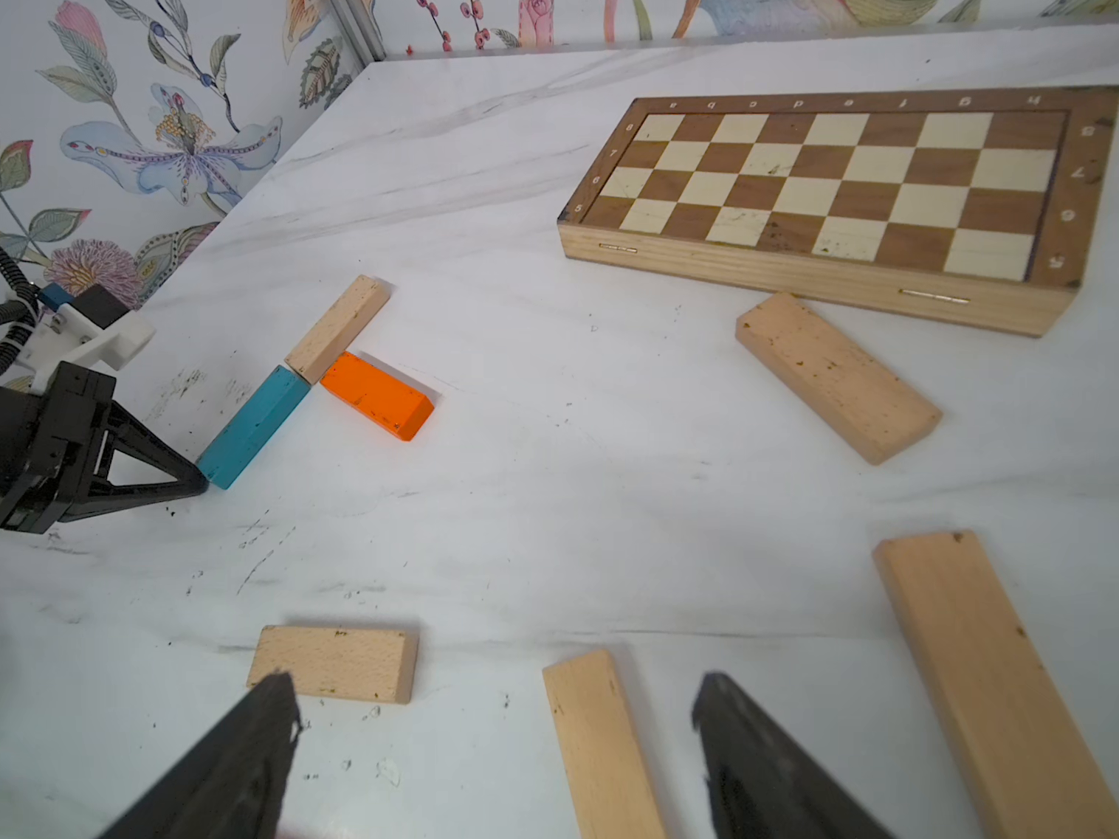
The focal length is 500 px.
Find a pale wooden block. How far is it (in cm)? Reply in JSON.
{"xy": [1050, 816], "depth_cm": 14.4}
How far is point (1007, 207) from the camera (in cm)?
22.2
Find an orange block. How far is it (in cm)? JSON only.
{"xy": [396, 407], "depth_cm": 31.4}
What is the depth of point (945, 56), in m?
0.317
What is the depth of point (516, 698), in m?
0.221
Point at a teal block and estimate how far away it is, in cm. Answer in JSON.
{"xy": [283, 389], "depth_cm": 36.2}
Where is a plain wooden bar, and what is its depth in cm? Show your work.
Location: (613, 798)
Endpoints: (570, 788), (644, 764)
Apparent size = sqrt((644 - 570)**2 + (788 - 764)**2) = 78 px
Real size ~ 2.9 cm
Depth = focal length * real size / apparent size = 500 * 2.9 / 78 = 18.6 cm
